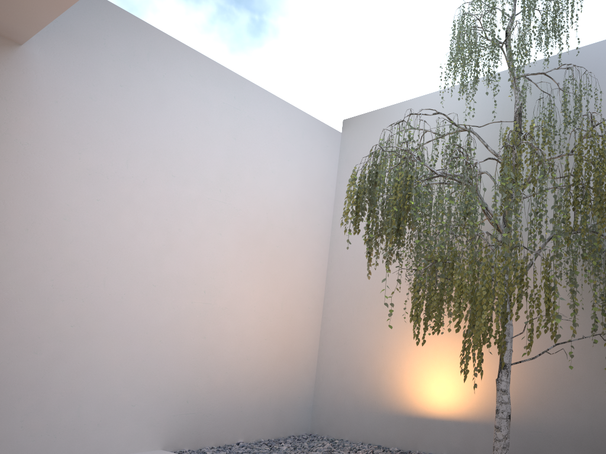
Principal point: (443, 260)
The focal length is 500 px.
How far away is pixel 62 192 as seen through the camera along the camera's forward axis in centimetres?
330

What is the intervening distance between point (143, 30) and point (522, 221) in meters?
3.33

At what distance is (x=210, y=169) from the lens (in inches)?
166

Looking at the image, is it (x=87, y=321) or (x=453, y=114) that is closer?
(x=87, y=321)

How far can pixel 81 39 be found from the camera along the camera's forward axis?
3.45m

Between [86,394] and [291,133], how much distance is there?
112 inches

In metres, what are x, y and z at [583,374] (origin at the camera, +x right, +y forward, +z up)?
(1.04, 3.62, -0.83)

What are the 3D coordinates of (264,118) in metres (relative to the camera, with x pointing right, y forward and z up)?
(-1.72, 4.71, 1.35)

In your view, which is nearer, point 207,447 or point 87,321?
point 87,321

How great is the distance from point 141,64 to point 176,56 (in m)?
0.31

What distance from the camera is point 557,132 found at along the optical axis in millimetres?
3931

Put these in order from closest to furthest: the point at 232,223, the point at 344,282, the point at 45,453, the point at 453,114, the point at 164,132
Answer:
the point at 45,453
the point at 164,132
the point at 232,223
the point at 453,114
the point at 344,282

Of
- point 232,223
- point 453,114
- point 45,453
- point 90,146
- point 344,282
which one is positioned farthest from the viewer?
point 344,282

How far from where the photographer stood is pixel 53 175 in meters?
3.27

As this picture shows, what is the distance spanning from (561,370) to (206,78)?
381 cm

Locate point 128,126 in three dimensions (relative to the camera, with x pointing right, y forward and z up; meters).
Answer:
(-2.34, 3.67, 0.99)

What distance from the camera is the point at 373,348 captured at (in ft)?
15.5

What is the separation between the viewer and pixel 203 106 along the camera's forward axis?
419 centimetres

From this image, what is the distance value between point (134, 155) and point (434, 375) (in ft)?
9.61

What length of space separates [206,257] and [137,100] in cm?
130

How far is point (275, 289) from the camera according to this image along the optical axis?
4.70m

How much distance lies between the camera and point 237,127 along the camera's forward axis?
14.6ft

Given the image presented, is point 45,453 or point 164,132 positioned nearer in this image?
point 45,453
